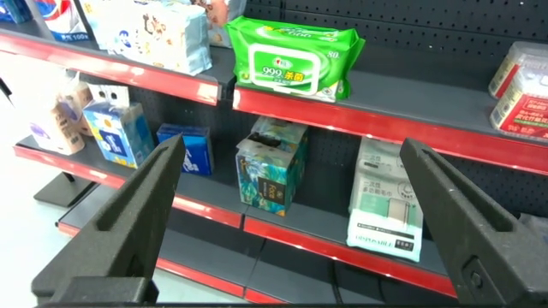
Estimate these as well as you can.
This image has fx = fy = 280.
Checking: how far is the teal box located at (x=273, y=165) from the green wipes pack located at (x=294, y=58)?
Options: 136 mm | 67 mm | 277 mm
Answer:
277 mm
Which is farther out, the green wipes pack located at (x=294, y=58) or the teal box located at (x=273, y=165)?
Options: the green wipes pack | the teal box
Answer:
the teal box
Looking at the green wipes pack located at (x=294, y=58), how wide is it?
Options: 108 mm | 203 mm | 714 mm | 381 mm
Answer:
108 mm
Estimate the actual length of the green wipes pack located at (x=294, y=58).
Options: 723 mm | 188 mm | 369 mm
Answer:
188 mm
